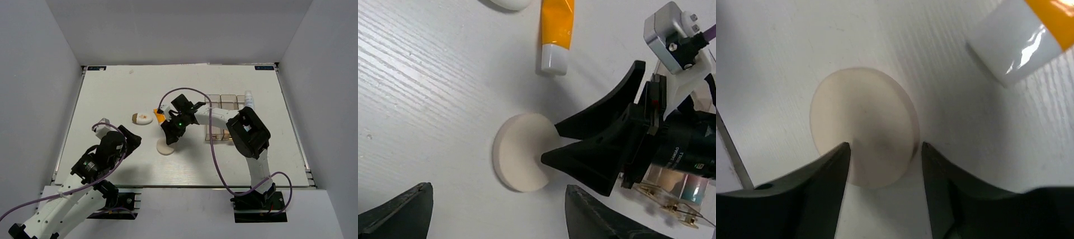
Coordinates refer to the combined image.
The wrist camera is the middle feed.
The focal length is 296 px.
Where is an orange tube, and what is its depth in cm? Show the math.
Position in the image: (557, 4)
Edges: (541, 23), (572, 24)
Apparent size = sqrt((572 - 541)^2 + (24 - 23)^2) = 31 px
Actual size ≈ 3.5 cm
Depth = focal length * actual size / apparent size = 296 * 3.5 / 31 = 33.4 cm
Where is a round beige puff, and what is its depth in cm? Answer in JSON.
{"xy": [520, 155], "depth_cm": 31.9}
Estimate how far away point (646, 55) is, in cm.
45.0
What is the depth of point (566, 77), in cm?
35.9
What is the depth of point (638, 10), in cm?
42.5
